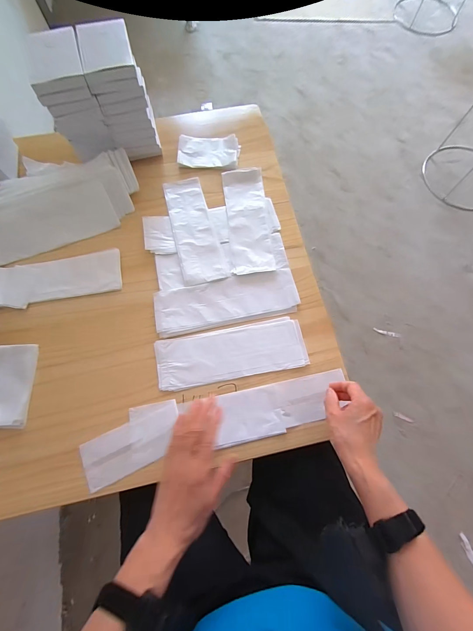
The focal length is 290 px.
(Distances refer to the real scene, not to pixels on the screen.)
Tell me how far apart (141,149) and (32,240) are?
283 mm

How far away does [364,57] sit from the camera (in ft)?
4.513

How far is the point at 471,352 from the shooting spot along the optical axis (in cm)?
95.8

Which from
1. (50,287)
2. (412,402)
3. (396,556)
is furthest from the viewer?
(412,402)

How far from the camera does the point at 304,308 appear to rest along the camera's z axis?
52.7 cm

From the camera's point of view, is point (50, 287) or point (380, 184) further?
point (380, 184)

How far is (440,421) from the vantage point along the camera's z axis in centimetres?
89.6

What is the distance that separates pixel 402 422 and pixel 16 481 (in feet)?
3.262

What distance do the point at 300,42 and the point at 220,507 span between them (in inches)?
77.30

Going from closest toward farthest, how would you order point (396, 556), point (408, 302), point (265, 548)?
point (396, 556) < point (265, 548) < point (408, 302)

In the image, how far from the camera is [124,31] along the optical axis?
498 mm

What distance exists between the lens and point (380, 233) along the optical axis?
3.618 feet

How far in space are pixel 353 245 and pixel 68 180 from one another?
3.062 feet

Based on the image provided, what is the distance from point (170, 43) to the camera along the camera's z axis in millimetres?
1367

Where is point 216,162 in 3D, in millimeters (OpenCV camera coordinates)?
(-43, -327, 618)

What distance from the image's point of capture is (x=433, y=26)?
1.571m

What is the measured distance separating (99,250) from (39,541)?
748 mm

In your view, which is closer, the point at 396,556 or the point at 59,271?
the point at 396,556

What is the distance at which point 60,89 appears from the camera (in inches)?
18.50

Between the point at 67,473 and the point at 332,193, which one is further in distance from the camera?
the point at 332,193

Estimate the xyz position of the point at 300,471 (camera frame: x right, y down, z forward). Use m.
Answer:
(0.106, 0.256, 0.474)

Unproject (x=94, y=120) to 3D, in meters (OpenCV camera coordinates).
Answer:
(-0.261, -0.359, 0.531)

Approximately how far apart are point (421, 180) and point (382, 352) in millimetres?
743
